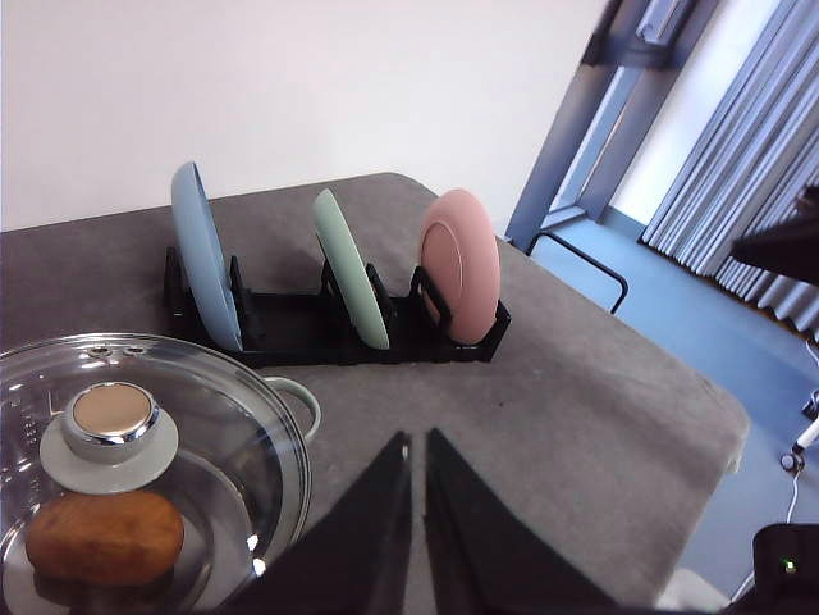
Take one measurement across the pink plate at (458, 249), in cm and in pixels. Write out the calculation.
True size ~ 18.2 cm
Opposite edges: (440, 198), (486, 335)
Size in the image = sqrt((486 - 440)**2 + (335 - 198)**2) = 145 px
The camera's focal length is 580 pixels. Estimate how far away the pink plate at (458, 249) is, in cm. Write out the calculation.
Depth = focal length * true size / size in the image = 580 * 18.2 / 145 = 72.8 cm
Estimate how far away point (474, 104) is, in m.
1.32
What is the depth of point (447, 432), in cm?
67.0
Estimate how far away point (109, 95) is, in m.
0.71
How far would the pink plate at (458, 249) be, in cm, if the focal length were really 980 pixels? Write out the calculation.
Depth = focal length * true size / size in the image = 980 * 18.2 / 145 = 123.0 cm
